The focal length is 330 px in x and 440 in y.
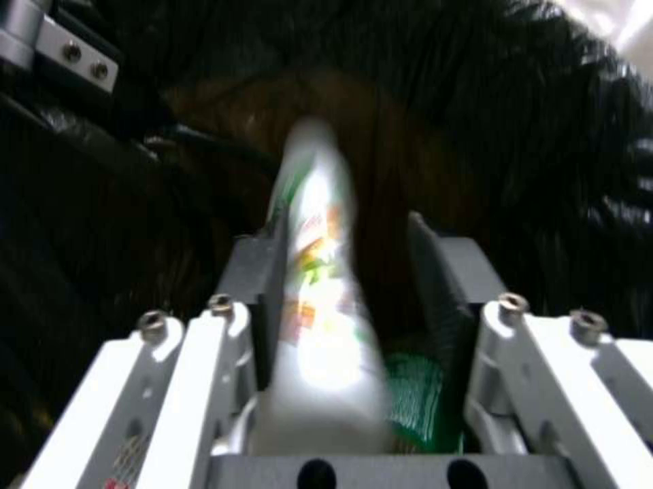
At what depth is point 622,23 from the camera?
0.25m
